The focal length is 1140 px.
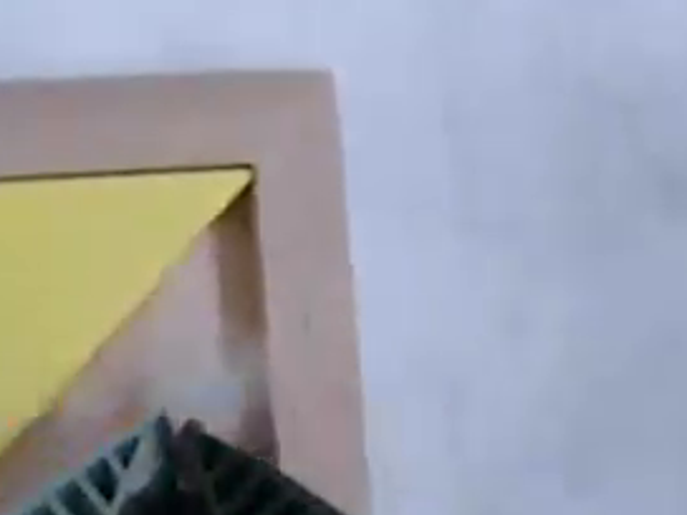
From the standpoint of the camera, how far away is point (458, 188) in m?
0.135

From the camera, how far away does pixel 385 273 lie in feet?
0.435

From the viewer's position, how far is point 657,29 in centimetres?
14.0

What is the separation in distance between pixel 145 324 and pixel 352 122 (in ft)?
0.110

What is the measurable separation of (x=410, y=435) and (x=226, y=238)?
0.031 m

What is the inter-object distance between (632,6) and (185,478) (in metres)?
0.077

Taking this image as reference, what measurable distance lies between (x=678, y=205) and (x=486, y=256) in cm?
2.4

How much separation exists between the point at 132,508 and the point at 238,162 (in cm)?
4.1

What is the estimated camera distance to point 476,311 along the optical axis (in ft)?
0.441

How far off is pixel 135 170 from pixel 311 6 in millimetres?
28

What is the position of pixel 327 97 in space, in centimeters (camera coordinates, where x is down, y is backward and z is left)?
(-1.9, -13.2, 0.2)

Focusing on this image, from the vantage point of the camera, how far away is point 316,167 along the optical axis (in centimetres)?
13.1

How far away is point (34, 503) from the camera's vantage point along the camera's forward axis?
10.3 centimetres

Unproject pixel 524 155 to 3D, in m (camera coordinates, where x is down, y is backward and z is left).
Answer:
(-0.012, -0.136, -0.021)

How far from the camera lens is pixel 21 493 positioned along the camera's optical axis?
123 mm

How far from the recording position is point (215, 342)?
128mm

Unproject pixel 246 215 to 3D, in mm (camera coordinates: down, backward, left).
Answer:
(-5, -129, 11)

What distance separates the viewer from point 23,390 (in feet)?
0.394
